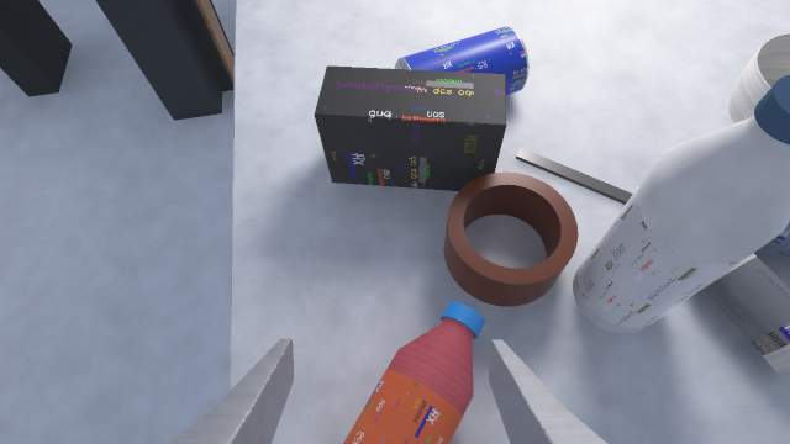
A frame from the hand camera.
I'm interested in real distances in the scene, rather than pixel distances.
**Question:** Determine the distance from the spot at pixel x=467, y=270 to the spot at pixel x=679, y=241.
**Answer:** 14.8 cm

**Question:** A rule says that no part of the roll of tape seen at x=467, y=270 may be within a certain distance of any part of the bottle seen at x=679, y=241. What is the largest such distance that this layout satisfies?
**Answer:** 1.2 cm

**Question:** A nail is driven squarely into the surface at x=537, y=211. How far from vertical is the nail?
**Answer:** 90°

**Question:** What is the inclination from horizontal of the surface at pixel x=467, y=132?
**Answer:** 90°

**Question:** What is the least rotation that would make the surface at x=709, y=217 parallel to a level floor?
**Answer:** 64°

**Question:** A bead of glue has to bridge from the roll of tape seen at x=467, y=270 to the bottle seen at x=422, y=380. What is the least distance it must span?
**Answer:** 2.6 cm

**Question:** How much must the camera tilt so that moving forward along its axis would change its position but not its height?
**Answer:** 60°

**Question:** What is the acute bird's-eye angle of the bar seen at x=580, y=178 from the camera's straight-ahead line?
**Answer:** 55°

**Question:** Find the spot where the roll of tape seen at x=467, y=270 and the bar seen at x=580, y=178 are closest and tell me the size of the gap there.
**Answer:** 4.9 cm

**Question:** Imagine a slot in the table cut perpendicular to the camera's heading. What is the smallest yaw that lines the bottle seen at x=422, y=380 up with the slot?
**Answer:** 59°

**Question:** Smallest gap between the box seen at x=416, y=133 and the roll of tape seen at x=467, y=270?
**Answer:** 1.0 cm

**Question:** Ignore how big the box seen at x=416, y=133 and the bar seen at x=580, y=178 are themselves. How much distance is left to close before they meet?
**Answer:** 2.5 cm

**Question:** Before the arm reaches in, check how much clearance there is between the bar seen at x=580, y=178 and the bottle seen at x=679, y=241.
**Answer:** 5.4 cm

